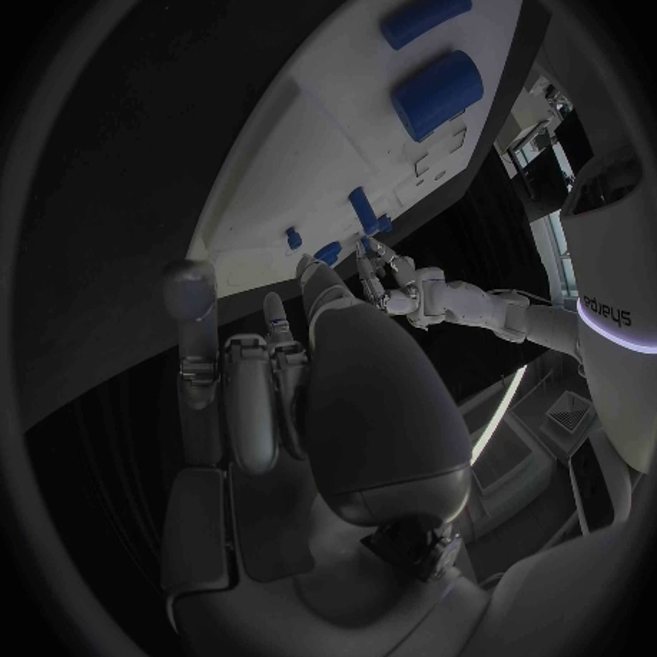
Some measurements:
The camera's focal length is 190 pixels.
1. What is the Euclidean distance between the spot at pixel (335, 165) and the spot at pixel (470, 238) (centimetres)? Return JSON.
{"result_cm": 147.4}
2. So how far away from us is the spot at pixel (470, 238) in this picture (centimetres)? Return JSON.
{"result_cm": 110.6}
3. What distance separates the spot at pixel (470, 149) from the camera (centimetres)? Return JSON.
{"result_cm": 21.4}
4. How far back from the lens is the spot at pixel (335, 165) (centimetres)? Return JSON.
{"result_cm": 12.0}
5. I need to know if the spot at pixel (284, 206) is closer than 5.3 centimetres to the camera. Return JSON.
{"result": false}
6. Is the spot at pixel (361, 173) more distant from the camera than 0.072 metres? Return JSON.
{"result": true}
